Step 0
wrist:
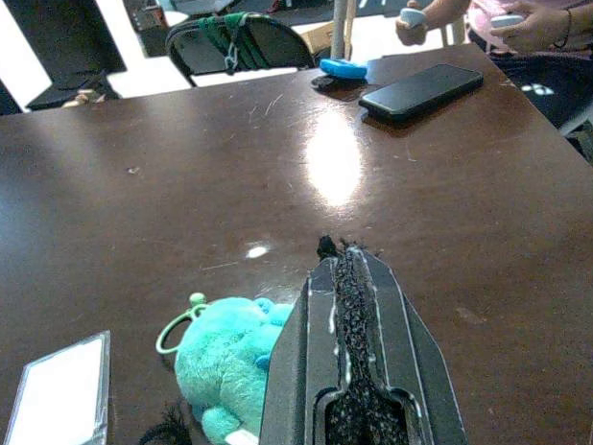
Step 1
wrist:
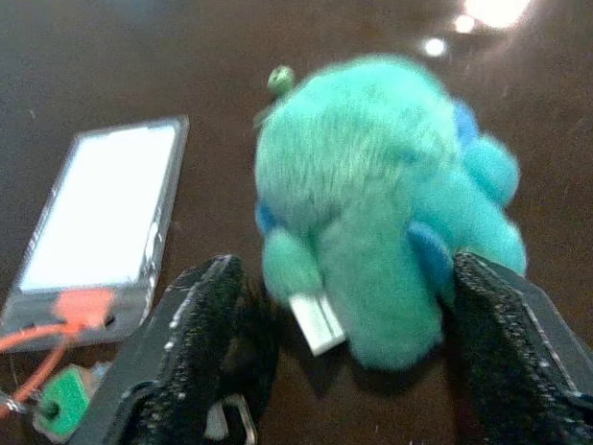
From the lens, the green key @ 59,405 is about 14.0 cm away.
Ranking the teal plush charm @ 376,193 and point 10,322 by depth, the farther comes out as point 10,322.
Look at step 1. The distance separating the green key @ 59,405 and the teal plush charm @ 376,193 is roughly 13.5 cm.
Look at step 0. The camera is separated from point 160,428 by 22.9 cm.
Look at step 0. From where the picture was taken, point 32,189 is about 49.9 cm away.
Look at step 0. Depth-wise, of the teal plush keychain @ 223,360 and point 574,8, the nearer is the teal plush keychain @ 223,360.
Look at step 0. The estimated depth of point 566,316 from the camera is 23.8 cm.
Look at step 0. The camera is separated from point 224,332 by 22.8 cm.
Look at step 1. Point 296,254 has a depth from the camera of 11.5 cm.
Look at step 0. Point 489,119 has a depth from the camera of 43.0 cm.
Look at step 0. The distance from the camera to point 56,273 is 36.3 cm.
